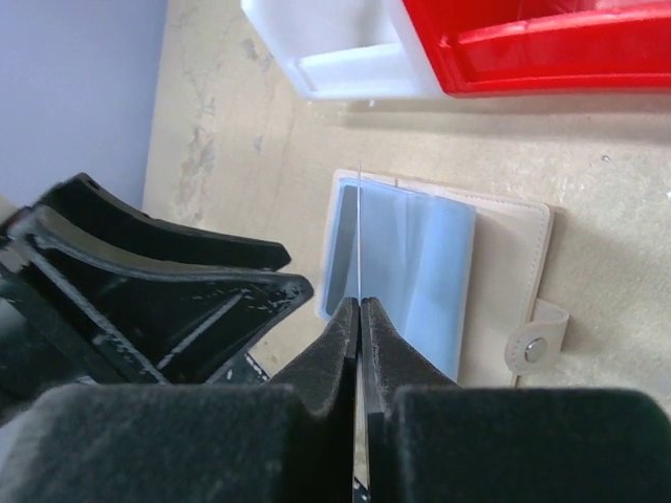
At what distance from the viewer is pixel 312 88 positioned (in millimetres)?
280

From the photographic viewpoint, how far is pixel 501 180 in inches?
8.34

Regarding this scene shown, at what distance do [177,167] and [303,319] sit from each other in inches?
12.96

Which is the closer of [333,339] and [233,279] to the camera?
[333,339]

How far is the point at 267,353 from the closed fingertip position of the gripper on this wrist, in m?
0.257

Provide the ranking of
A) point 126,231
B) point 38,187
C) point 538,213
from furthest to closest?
point 38,187
point 126,231
point 538,213

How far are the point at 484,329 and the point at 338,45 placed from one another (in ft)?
0.639

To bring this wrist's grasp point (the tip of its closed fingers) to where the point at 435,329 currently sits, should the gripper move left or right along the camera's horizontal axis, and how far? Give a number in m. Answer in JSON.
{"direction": "right", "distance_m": 0.043}

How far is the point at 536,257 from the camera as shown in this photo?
0.643 feet

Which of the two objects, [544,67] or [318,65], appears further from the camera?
[318,65]

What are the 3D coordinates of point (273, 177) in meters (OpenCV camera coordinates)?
(-0.051, -0.062, 0.387)

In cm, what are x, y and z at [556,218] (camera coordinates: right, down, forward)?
(9.5, -1.4, 18.9)

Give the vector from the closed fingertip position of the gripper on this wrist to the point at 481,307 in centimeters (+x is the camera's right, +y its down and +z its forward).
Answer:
(6.3, 1.0, 6.9)

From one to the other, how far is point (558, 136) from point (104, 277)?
0.197 m

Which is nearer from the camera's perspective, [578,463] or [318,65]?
[578,463]

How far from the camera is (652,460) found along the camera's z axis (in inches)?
1.14

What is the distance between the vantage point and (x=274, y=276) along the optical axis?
0.219 metres

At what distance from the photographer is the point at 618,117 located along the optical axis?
17.1 centimetres

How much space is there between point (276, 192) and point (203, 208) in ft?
0.509

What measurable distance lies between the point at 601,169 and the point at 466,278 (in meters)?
0.077

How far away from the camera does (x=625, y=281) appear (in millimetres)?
167

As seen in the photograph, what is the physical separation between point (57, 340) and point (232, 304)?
0.230 ft

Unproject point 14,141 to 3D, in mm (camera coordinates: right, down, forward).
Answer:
(-427, -146, 632)

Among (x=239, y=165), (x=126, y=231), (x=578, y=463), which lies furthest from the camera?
(x=239, y=165)

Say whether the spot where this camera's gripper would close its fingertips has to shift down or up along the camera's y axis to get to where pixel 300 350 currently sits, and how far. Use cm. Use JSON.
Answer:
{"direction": "down", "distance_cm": 5.8}

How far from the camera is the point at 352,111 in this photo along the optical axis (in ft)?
0.995

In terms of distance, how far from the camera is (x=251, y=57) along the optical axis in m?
0.426
